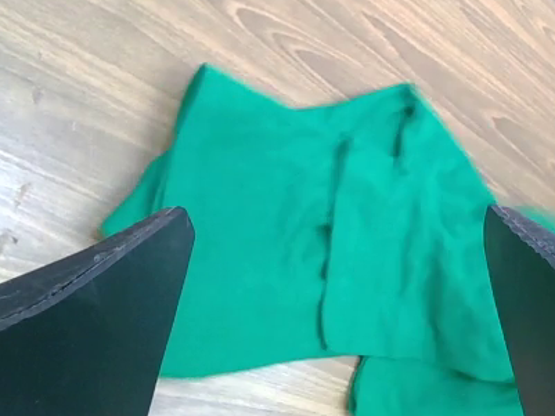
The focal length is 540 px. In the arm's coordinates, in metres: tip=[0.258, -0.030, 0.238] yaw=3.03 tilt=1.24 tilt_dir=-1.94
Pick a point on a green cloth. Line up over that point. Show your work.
Green cloth: pixel (337, 216)
Where the gripper would land: (121, 265)
Offset right in the image ≈ 0.159 m
Offset up in the image ≈ 0.045 m
Image right, in the arm's axes = (cos(yaw), sin(yaw)) = (cos(3.03), sin(3.03)) = (-0.994, 0.111)
Image up, in the arm's axes = (-sin(yaw), cos(yaw)) = (-0.111, -0.994)
Move = offset right × image right + offset up × image up = 0.159 × (-0.994, 0.111) + 0.045 × (-0.111, -0.994) = (-0.163, -0.027) m
Goal = tip + move = (0.258, -0.030) + (-0.163, -0.027) = (0.095, -0.057) m
Distance to move = √((-0.163)² + (-0.027)²) = 0.165 m
Lined up already (within 0.02 m)? 0.165 ≥ 0.02, so no
